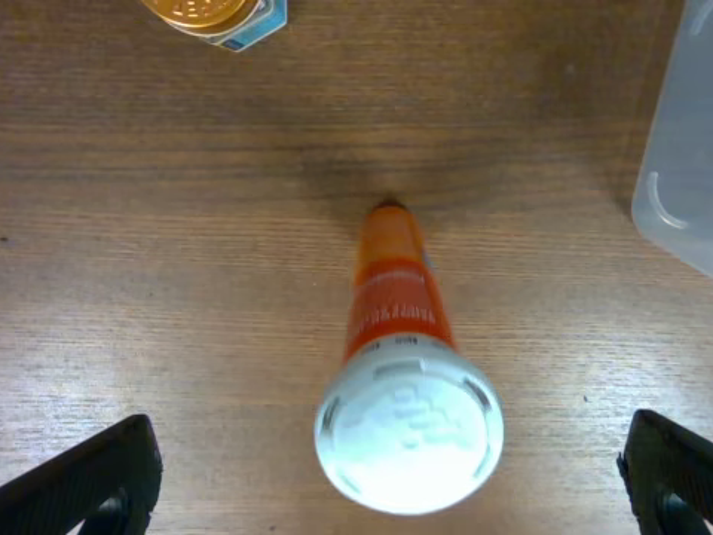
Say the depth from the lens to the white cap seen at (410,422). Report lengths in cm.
8.1 cm
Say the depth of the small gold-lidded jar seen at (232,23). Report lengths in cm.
14.6 cm
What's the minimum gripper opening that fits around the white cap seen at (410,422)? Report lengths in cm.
3.3 cm
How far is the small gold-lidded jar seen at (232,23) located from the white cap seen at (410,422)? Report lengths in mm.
130 mm
